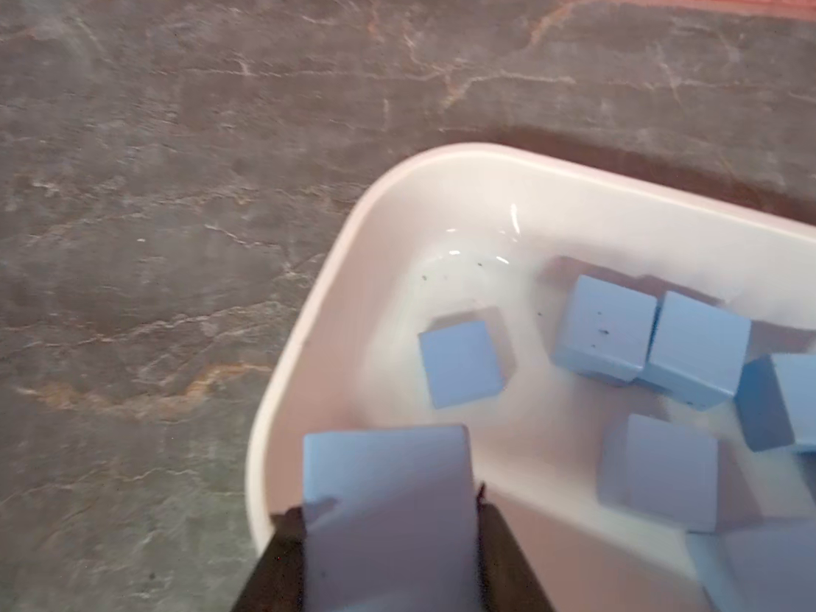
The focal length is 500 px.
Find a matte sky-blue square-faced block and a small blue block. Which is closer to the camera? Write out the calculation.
Matte sky-blue square-faced block: at (387, 484), depth ≈ 8.4 cm
Small blue block: at (810, 404), depth ≈ 17.0 cm
Compare the depths: 8.4 < 17.0
Answer: matte sky-blue square-faced block
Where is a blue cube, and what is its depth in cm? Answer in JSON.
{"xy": [658, 475], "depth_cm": 16.8}
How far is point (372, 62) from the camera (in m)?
0.31
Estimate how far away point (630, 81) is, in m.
0.28
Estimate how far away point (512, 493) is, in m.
0.20
